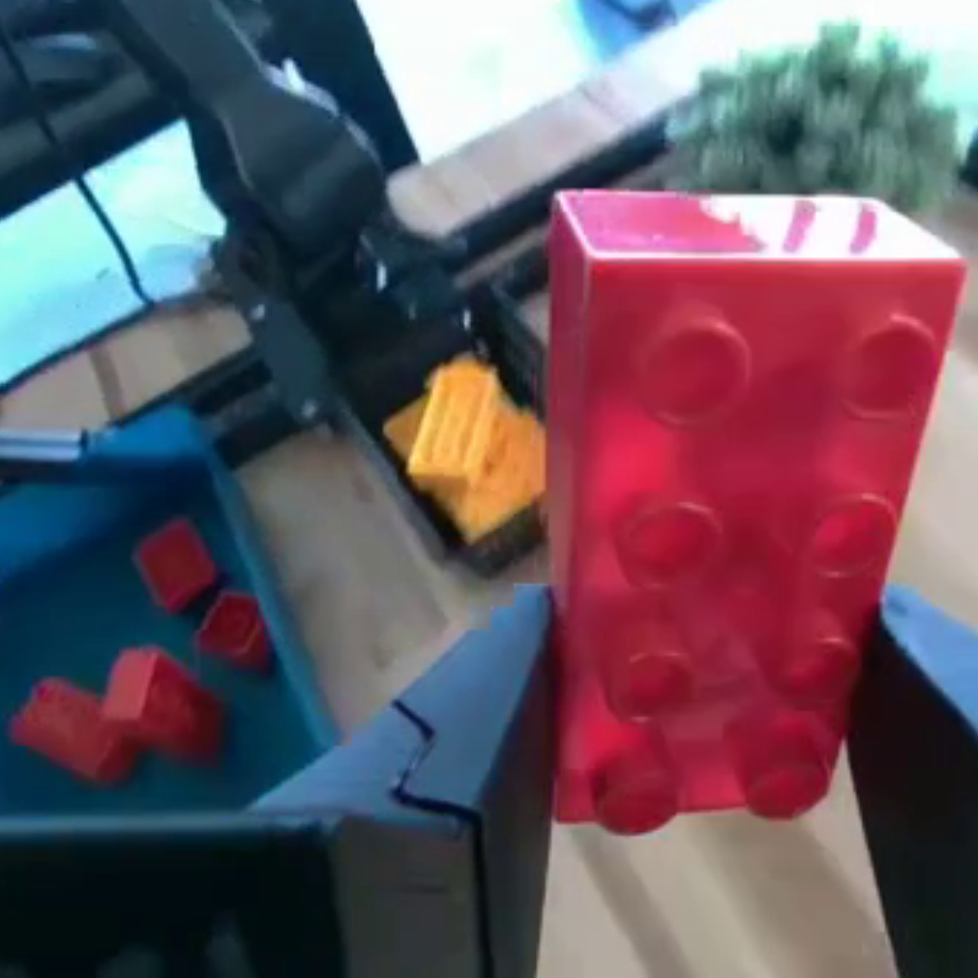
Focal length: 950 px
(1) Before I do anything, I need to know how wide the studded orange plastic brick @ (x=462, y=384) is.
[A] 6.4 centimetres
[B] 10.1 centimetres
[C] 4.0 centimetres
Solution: C
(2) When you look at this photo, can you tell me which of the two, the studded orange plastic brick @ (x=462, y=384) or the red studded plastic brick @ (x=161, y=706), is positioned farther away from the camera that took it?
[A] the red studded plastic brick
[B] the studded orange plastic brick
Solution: B
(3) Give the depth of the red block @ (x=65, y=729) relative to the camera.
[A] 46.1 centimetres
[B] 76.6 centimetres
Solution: A
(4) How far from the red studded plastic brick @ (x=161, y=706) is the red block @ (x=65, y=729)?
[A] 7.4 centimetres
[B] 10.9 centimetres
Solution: A
